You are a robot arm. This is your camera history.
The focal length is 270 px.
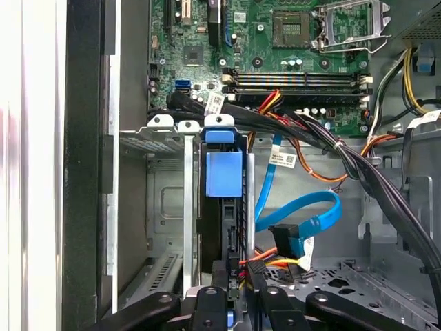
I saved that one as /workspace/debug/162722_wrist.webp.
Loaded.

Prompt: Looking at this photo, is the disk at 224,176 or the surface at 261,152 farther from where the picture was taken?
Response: the surface at 261,152

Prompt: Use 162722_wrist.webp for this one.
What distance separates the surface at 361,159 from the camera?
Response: 0.234 m

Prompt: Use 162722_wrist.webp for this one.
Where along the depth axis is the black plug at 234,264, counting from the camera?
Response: 0.156 m

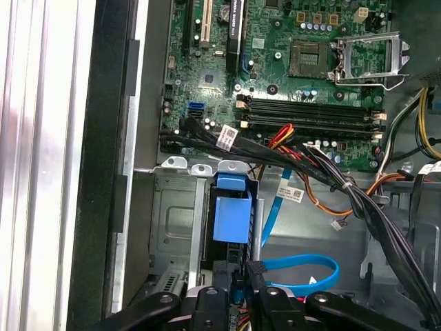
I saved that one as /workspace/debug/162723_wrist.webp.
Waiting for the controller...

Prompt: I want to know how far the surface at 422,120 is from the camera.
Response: 0.279 m

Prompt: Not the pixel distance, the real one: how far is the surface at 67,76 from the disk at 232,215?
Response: 0.285 m

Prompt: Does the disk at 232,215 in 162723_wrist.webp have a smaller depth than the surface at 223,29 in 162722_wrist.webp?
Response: yep

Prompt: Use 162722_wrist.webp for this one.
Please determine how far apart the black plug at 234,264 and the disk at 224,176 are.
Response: 0.051 m

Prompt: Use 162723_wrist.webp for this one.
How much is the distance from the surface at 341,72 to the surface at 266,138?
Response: 0.114 m

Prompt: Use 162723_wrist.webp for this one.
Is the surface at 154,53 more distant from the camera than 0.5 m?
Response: nope

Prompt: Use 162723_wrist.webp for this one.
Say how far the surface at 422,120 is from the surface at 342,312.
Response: 0.264 m

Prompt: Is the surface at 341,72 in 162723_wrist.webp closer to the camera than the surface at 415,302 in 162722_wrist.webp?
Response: nope

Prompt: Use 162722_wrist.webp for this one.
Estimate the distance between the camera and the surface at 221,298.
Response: 0.106 m

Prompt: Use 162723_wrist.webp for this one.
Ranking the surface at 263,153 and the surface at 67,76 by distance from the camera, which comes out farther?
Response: the surface at 67,76

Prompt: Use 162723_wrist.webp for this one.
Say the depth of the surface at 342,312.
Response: 0.099 m

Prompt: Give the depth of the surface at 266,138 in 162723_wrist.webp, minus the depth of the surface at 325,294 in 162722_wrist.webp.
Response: 0.181 m

